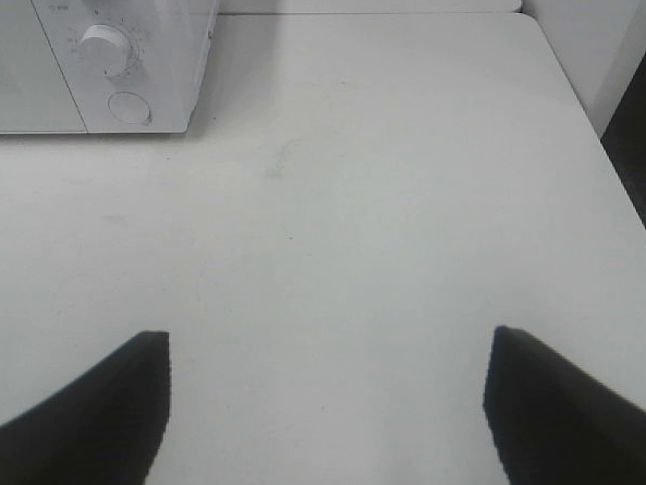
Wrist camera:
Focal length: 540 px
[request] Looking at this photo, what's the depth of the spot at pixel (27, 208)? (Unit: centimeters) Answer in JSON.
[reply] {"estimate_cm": 47.9}
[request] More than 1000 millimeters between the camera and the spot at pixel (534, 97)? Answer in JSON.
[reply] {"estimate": false}
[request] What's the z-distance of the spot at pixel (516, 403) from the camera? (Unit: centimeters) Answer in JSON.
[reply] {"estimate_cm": 10.6}
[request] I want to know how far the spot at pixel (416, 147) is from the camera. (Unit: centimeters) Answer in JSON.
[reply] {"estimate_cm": 52.9}
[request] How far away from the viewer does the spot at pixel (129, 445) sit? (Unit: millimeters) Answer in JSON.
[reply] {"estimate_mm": 97}
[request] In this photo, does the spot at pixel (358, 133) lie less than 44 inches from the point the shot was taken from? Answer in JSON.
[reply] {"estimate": true}
